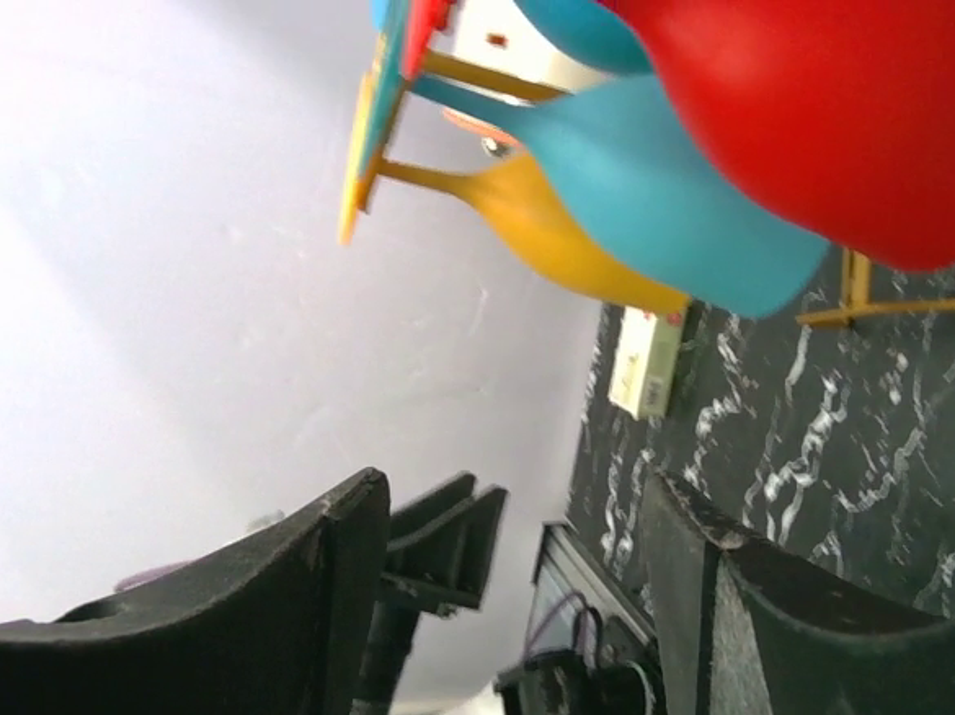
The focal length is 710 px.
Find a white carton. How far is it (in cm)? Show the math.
Location: (652, 333)
Endpoints: (616, 356), (674, 367)
Apparent size = sqrt((674 - 616)^2 + (367 - 356)^2) = 59 px
True size: about 6.0 cm
Depth = focal length * true size / apparent size = 710 * 6.0 / 59 = 72.2 cm
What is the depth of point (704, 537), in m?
0.100
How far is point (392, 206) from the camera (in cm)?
76.4
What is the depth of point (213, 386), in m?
0.753
